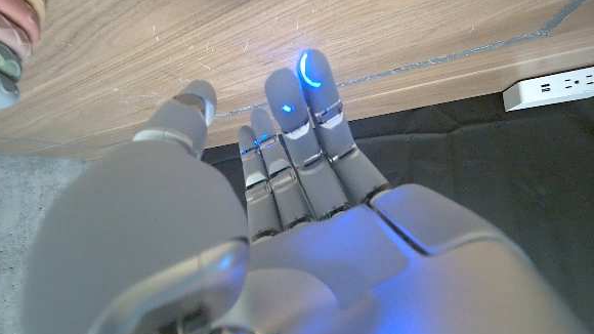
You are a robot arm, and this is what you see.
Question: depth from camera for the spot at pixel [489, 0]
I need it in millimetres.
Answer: Approx. 245mm.

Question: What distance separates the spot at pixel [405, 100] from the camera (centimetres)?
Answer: Approx. 53.4cm.

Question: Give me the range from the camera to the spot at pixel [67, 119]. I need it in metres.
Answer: Approx. 0.442m.

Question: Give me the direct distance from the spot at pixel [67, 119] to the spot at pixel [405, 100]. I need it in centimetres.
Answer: Approx. 70.5cm.

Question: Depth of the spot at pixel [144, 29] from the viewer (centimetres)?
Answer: Approx. 23.3cm.

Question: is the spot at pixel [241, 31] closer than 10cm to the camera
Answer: No.

